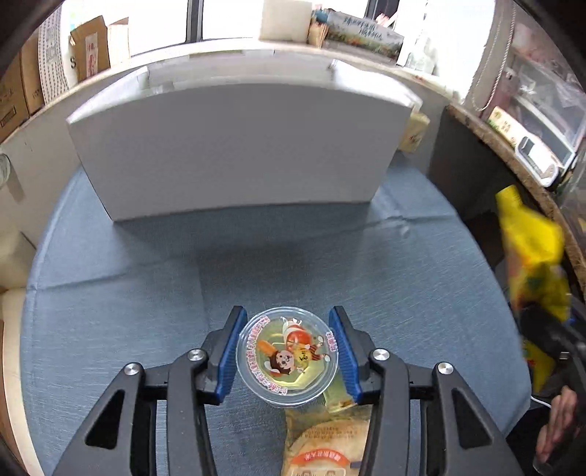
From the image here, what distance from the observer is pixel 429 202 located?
0.258 meters

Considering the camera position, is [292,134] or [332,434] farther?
[292,134]

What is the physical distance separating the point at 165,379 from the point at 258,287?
10.4cm

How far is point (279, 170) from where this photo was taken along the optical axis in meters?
0.180

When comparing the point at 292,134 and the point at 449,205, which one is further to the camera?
the point at 449,205

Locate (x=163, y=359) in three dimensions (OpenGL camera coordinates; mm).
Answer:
(-85, -72, -124)

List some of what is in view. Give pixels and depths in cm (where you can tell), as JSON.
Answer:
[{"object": "round cracker pack", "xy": [324, 445], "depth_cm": 9.1}, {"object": "clear jelly cup", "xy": [288, 354]}]

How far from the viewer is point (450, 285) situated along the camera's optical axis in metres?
0.187

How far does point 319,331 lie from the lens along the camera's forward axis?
10.4cm

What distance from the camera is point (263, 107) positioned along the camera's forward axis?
12.9 centimetres

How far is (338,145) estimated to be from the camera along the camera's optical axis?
0.548 ft

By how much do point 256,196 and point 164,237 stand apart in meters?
0.092

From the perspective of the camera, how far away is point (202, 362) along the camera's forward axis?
7.4 centimetres

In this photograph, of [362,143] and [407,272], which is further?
[407,272]

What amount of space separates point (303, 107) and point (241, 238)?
11.6 centimetres

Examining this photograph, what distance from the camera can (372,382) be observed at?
2.66 inches

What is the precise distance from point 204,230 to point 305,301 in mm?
105

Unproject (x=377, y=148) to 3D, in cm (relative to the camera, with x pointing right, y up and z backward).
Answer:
(7.9, 9.4, -17.3)
